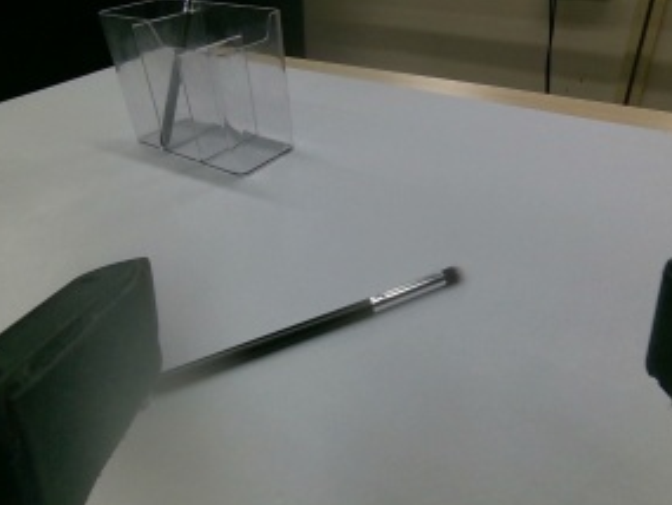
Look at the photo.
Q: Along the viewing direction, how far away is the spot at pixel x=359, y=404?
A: 20.1 cm
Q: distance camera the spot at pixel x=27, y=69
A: 82.8 cm
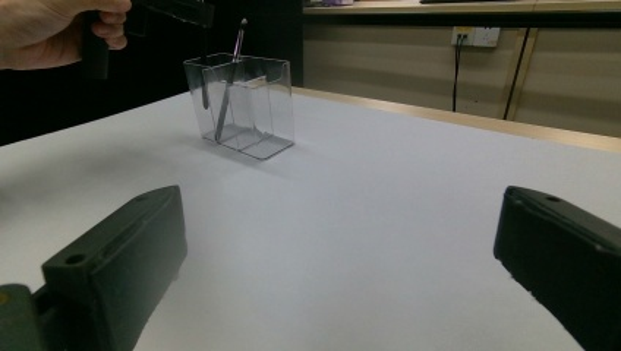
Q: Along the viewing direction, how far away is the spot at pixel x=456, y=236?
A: 24.2 cm
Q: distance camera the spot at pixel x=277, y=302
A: 20.2 cm
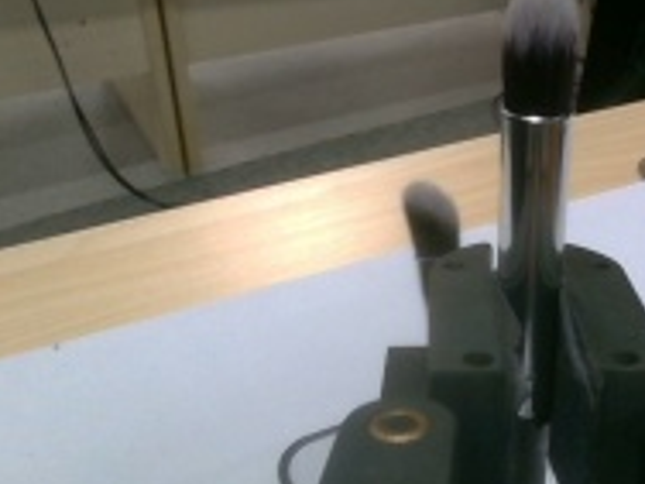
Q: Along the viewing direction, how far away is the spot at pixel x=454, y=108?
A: 183.0 cm
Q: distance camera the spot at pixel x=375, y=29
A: 158.1 cm
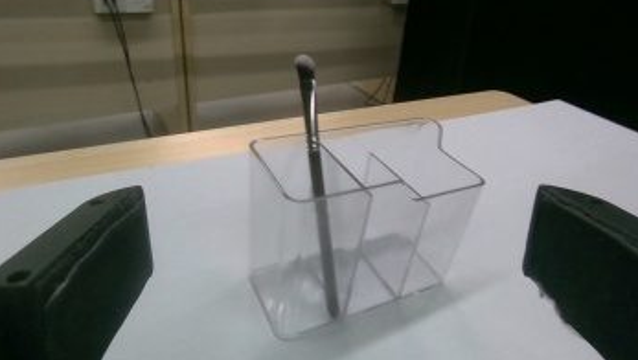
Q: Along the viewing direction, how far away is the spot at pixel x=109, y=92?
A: 129.0 cm
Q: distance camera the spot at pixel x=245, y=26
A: 144.1 cm
